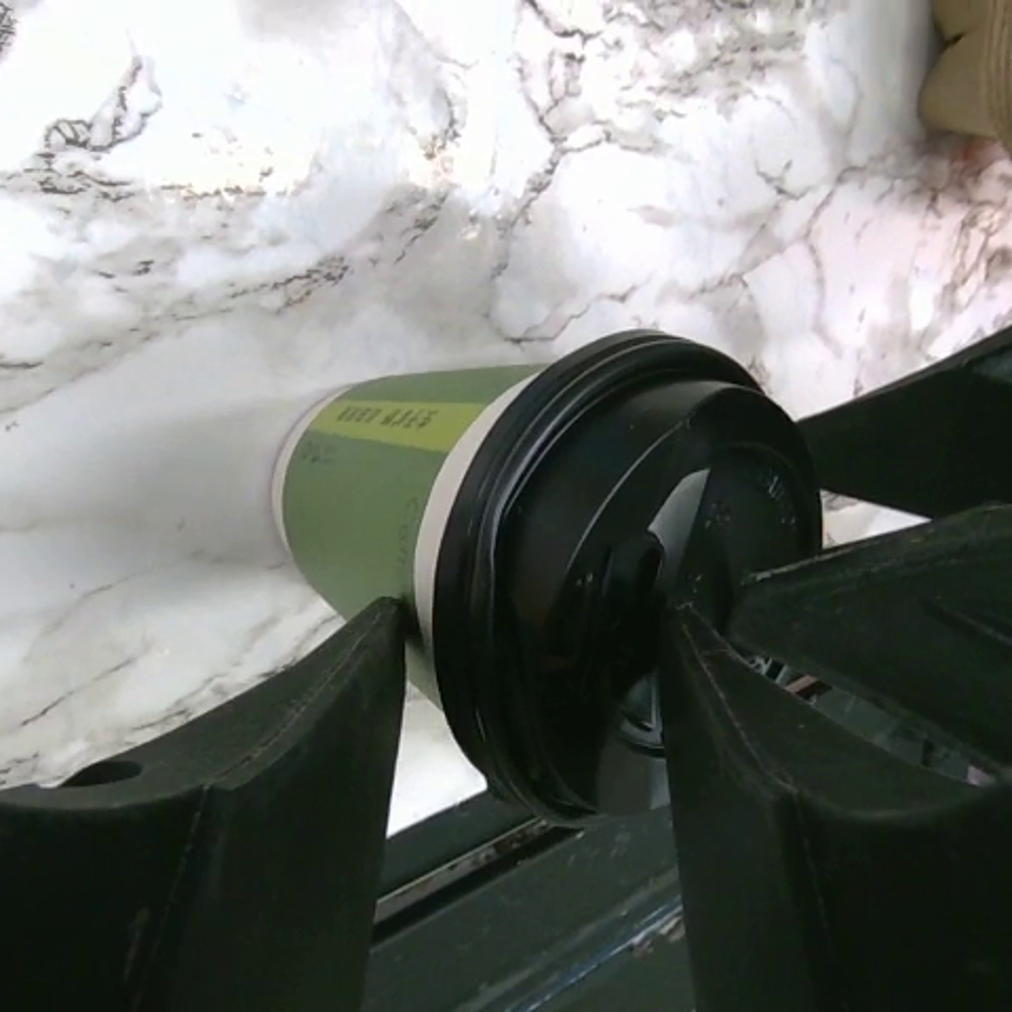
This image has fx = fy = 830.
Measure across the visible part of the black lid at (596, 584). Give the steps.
Actual size ≈ 8.7 cm
Endpoints: (483, 773), (731, 361)
Size in pixels = √((731 − 483)² + (773 − 361)²) = 481 px
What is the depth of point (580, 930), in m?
0.324
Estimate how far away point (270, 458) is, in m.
0.215
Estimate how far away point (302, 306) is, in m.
0.212
